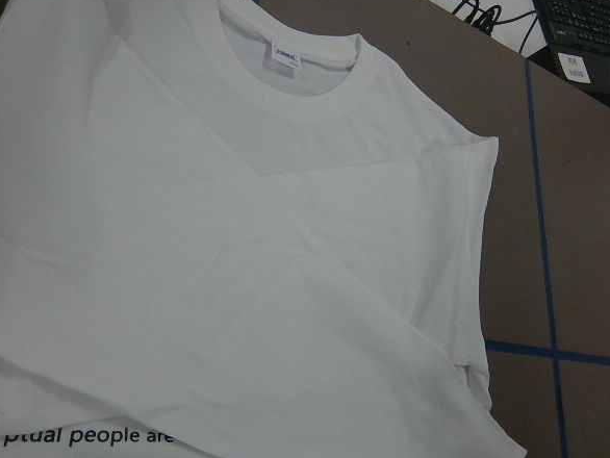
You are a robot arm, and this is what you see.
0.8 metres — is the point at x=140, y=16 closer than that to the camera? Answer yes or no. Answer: Yes.
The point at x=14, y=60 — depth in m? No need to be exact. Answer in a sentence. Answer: The point at x=14, y=60 sits about 0.32 metres away.
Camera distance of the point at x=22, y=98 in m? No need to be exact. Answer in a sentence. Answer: I'd estimate 0.32 metres.
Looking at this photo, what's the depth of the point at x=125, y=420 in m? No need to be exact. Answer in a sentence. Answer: That's 0.30 metres.
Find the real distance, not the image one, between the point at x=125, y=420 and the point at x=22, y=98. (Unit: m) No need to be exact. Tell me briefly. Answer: About 0.22 metres, straight-line.
